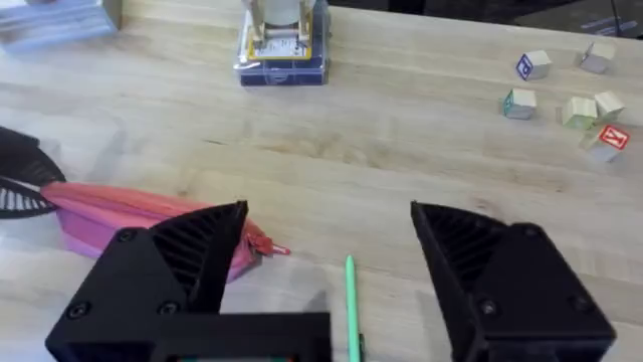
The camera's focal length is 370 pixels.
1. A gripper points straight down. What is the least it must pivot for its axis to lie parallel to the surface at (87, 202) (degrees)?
73°
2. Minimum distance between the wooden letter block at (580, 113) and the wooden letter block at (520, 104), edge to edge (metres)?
0.045 meters
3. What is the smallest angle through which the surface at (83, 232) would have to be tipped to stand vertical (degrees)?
28°
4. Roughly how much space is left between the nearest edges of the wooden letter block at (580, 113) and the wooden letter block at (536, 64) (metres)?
0.063 meters
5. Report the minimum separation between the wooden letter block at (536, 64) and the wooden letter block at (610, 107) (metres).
0.072 meters
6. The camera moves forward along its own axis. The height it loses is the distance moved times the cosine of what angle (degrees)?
28°
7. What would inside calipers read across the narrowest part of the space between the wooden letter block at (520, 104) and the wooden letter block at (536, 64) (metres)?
0.051 meters
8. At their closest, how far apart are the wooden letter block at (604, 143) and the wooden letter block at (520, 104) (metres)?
0.073 meters
